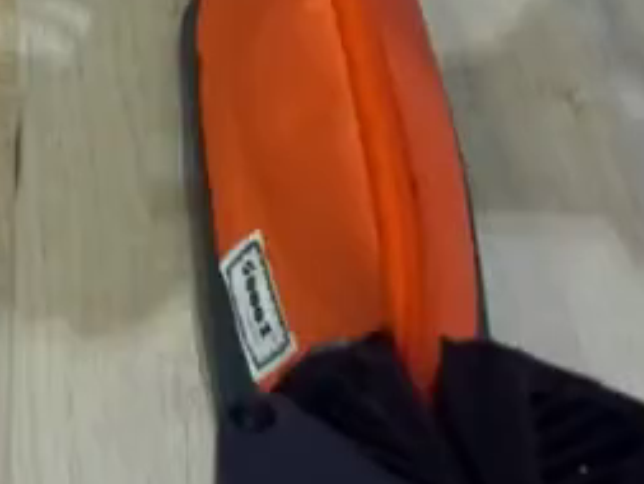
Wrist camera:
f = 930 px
<question>Do you think the spot at pixel <602, 347> or the small white label at <260, 306> is closer to the camera?</question>
<answer>the small white label at <260, 306></answer>
<question>i need the depth for the spot at pixel <222, 329></question>
<answer>29 cm</answer>
<question>which is deeper the spot at pixel <120, 98> or the spot at pixel <286, 6></question>
<answer>the spot at pixel <120, 98></answer>
<question>Is the spot at pixel <141, 266> or is the spot at pixel <3, 434> the farther one from the camera?</question>
<answer>the spot at pixel <141, 266></answer>
<question>I want to know how far the spot at pixel <54, 403> is from the camera.</question>
<answer>27 cm</answer>
